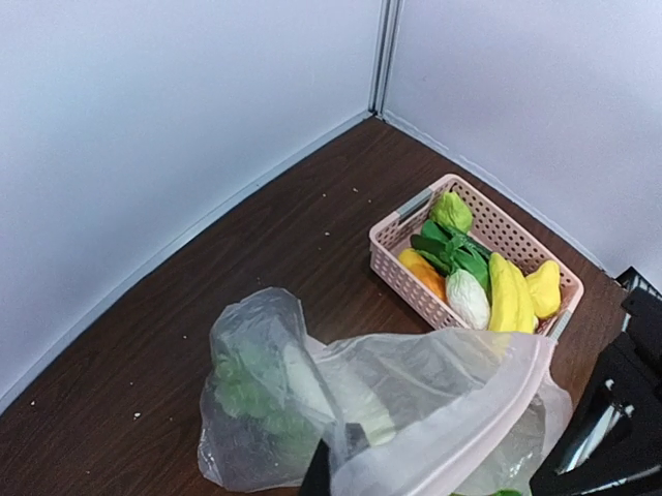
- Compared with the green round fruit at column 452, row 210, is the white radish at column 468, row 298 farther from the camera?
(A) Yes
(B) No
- B
